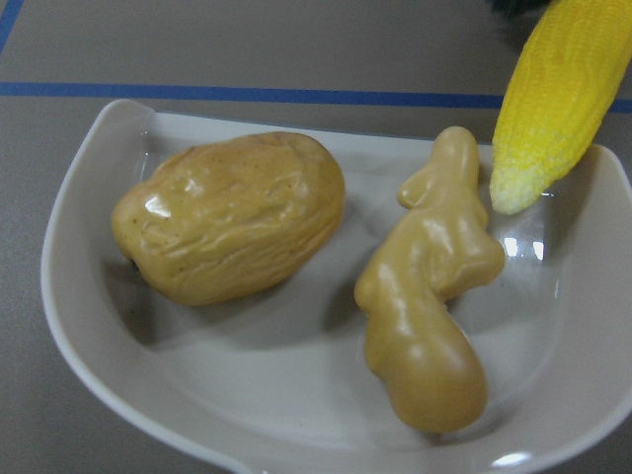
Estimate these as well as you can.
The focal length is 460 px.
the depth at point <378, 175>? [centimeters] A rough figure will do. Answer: Maybe 23cm.
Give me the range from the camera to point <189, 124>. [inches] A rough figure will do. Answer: It's roughly 9in from the lens.
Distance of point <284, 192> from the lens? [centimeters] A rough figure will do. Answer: Roughly 17cm from the viewpoint.
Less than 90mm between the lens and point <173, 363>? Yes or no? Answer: No
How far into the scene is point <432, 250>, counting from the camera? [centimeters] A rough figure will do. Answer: Close to 18cm.
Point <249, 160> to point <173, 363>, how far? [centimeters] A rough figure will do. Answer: ~9cm
